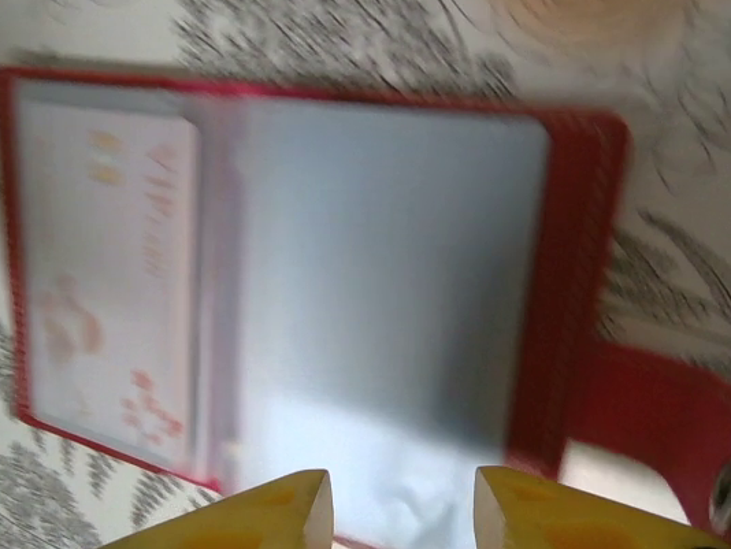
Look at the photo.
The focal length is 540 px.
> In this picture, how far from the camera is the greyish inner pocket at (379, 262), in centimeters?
11.7 cm.
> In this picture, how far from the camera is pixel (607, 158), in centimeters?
9.5 cm.
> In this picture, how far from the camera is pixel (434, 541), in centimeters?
12.3 cm.
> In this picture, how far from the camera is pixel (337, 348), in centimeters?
12.5 cm.
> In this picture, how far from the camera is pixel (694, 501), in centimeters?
9.5 cm.
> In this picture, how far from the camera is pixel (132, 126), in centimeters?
14.0 cm.
